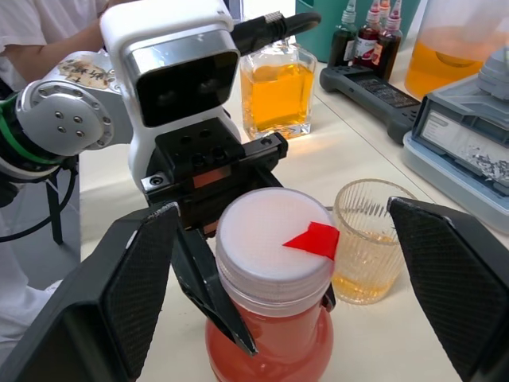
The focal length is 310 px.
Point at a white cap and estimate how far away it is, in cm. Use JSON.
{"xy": [274, 280], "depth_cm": 8.4}
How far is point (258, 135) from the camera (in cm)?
43.4
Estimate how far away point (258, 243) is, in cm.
9.2
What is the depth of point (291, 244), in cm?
9.2
